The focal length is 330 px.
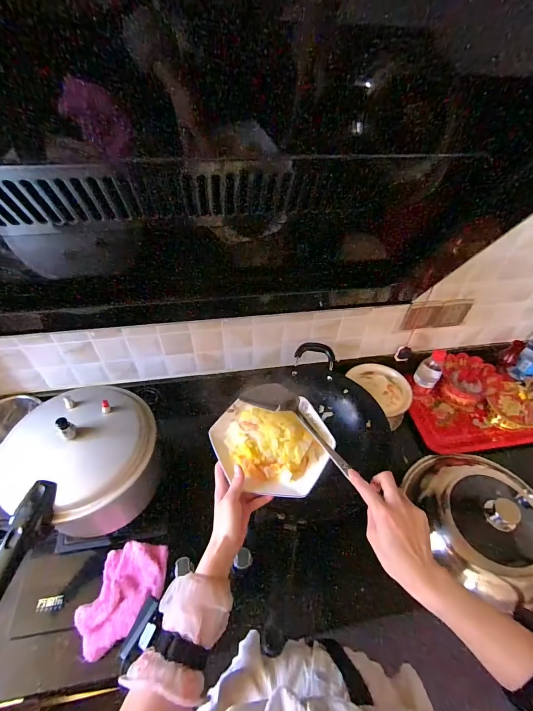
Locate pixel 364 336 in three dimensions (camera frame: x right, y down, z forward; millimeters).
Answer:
(262, -47, 893)

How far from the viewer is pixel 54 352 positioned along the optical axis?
30.19 inches

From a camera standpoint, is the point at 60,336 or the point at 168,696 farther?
the point at 60,336

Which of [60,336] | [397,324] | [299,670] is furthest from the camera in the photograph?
[397,324]

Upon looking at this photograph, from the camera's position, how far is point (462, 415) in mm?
937

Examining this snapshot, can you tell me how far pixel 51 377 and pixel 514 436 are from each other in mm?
1238

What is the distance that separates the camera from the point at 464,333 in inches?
37.64

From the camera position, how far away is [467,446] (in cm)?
94.7

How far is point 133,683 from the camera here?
36.6 cm

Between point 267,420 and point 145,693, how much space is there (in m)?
0.383

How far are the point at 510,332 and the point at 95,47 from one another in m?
1.146

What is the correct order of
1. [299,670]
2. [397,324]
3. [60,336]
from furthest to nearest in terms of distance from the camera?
[397,324] → [60,336] → [299,670]

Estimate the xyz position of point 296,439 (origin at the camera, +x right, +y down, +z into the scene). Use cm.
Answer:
(5.3, 14.8, 57.3)

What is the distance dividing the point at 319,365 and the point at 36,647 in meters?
0.785

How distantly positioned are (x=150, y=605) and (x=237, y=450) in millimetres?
249

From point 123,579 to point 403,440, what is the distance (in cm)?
70.3

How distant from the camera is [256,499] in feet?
1.747

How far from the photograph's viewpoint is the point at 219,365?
883mm

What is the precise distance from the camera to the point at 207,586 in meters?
0.427

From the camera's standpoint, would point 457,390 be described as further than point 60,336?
Yes

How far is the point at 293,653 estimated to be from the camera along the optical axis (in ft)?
1.421

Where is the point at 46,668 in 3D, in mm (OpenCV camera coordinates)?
(-395, 562, 567)
